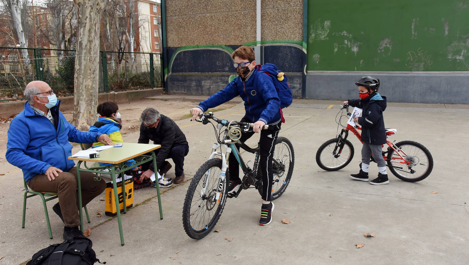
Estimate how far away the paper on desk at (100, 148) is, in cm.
375.0
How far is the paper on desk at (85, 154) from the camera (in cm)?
346.8
